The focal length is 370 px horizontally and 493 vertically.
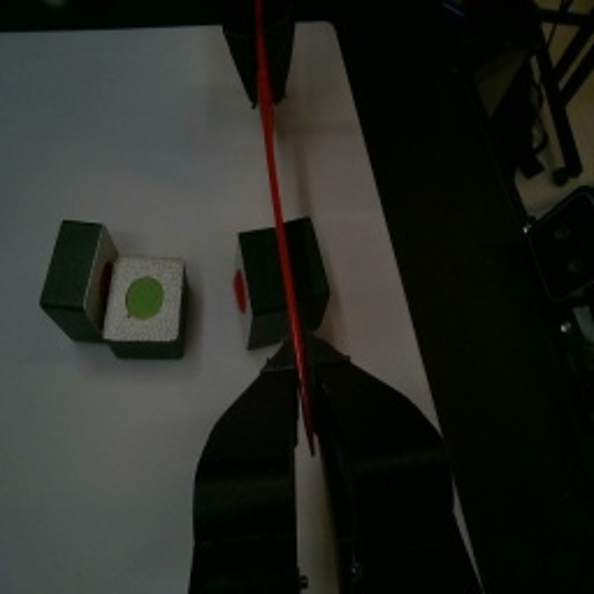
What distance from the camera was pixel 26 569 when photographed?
0.504 ft

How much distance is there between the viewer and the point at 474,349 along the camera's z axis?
0.208 meters

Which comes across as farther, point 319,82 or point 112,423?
point 319,82

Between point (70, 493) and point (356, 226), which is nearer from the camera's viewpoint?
point (70, 493)

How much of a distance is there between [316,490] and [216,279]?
9.7 centimetres

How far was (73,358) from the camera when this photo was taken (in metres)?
0.178

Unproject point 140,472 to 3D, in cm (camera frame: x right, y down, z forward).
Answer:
(-7.4, 6.0, 16.9)

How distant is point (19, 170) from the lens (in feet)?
0.654

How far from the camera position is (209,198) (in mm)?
211

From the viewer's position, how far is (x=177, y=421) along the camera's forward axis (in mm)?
178

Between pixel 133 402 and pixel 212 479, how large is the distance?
124mm

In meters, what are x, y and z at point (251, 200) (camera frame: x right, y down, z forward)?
(-0.027, -0.044, 0.214)

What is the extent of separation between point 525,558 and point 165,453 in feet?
0.600

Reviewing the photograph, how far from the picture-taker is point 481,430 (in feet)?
0.642

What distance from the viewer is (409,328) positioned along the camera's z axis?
0.676ft

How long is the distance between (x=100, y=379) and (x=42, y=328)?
3.6 cm

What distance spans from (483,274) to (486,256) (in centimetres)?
1.0

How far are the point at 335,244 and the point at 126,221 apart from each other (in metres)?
0.118

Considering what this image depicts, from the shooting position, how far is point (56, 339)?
0.588 ft

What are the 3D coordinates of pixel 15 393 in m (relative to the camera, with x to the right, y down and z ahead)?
(-0.134, 0.033, 0.170)

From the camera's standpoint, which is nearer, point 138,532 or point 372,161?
point 138,532
